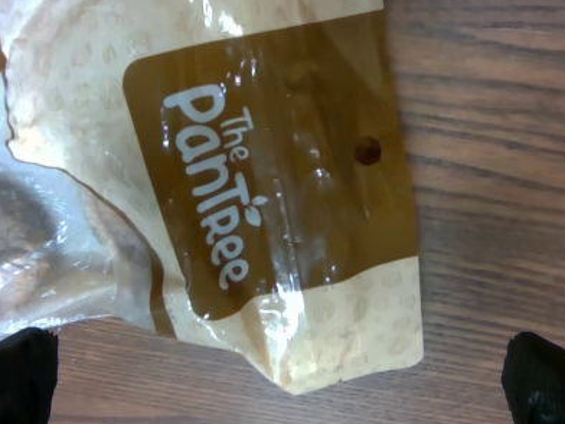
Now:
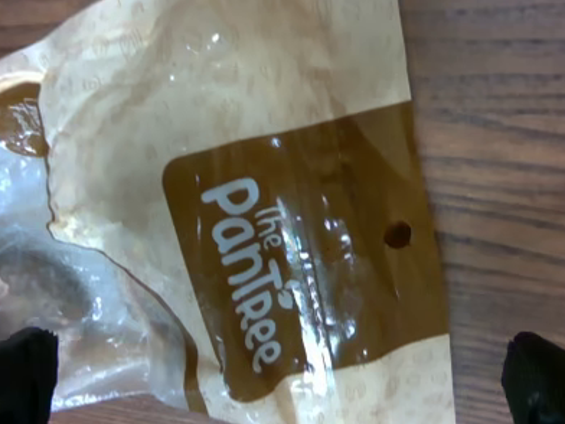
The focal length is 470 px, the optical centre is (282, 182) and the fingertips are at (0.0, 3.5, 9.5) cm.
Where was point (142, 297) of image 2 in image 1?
[108, 219]
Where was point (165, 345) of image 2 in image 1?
[131, 266]
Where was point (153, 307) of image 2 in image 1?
[119, 229]
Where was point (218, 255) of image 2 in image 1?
[182, 164]
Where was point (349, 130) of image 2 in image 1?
[318, 37]
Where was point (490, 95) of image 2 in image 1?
[465, 7]
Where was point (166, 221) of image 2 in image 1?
[128, 128]
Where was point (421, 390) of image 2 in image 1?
[390, 313]
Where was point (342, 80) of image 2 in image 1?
out of view
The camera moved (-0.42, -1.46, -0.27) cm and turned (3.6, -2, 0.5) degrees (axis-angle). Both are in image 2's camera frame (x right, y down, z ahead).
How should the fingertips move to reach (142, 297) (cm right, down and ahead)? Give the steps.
In image 1: (108, 219)
Lens distortion: small
With the camera's turn undone = (108, 219) rotated by (-3.6, 2, -0.5) degrees = (126, 250)
Shift in y = 250 - 297 = -47 px
Pixels from centre = 250 - 182 = 68 px
Depth = (focal length * move down - pixels from centre * move ahead) / shift = (470 * (-1.46) - 68 * (-0.27)) / (-47) = (-686.2 - (-18.36)) / (-47) = -667.84 / (-47) = 14.2 cm
Right of the camera = (x - centre x) * depth / focal length = (142 - 282) * 14.2 / 470 = -4.2 cm
Down from the camera = (y - centre y) * depth / focal length = (297 - 182) * 14.2 / 470 = 3.5 cm
From the fingertips = (right, down, depth) - fingertips = (-4.2, 3.5, 14.2) - (0.0, 3.5, 9.5) = (-4.2, 0.0, 4.7) cm
Is that point where the fingertips would close? no
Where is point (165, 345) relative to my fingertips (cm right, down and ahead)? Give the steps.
In image 1: (131, 266)
Lens distortion: small
With the camera's turn undone = (131, 266) rotated by (-3.6, 2, -0.5) degrees = (148, 297)
Shift in y = 297 - 345 = -48 px
Pixels from centre = 297 - 182 = 115 px
Depth = (focal length * move down - pixels from centre * move ahead) / shift = (470 * (-1.46) - 115 * (-0.27)) / (-48) = (-686.2 - (-31.05)) / (-48) = -655.15 / (-48) = 13.6 cm
Right of the camera = (x - centre x) * depth / focal length = (165 - 282) * 13.6 / 470 = -3.4 cm
Down from the camera = (y - centre y) * depth / focal length = (345 - 182) * 13.6 / 470 = 4.7 cm
From the fingertips = (right, down, depth) - fingertips = (-3.4, 4.7, 13.6) - (0.0, 3.5, 9.5) = (-3.4, 1.2, 4.1) cm
Is that point where the fingertips would close? no
